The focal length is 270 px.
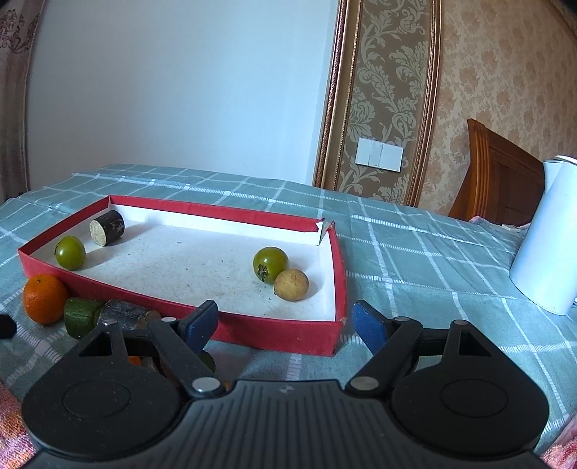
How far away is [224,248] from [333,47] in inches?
29.36

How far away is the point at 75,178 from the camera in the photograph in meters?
0.520

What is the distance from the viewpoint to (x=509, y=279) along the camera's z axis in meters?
0.333

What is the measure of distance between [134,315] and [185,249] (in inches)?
5.88

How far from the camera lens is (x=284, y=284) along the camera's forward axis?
0.757ft

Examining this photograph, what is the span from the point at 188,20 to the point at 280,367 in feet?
3.354

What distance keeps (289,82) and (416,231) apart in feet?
2.129

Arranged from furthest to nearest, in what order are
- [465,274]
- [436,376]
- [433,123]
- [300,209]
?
[433,123], [300,209], [465,274], [436,376]

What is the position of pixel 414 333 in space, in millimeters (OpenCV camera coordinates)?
(43, 31, 79)

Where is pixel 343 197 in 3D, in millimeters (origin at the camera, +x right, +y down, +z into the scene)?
(128, -95, 594)

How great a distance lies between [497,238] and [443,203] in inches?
20.51

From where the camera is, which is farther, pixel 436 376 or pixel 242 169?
pixel 242 169

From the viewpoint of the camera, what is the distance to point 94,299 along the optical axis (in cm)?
16.8

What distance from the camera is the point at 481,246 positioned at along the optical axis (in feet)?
1.494

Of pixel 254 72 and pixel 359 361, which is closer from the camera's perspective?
pixel 359 361

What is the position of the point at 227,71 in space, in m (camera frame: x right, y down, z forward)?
(-0.196, -0.555, 0.753)

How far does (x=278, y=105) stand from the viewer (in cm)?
82.2

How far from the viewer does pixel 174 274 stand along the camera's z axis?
0.248m

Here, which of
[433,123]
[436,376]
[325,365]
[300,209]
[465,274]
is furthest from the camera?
[433,123]

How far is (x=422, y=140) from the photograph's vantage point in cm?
83.6

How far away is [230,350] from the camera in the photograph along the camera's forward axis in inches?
6.96

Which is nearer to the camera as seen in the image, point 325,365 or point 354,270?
point 325,365

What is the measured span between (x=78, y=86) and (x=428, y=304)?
4.032 feet
